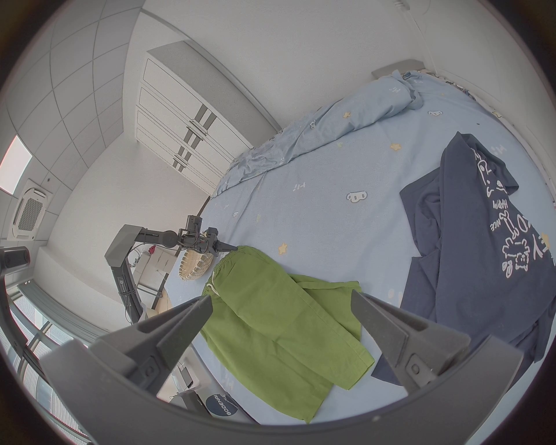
Q1. distance from point (333, 316) to point (387, 260)? I need it in inches.
A1. 5.4 inches

Q2. I need to know: is point (265, 86) nearer the camera than point (333, 316) is?
A2. no

Q3. distance from camera to point (270, 161)? I need it in inches.
A3. 31.4 inches

Q4. Give me the depth of point (244, 93). I need it in inches.
A4. 51.9 inches

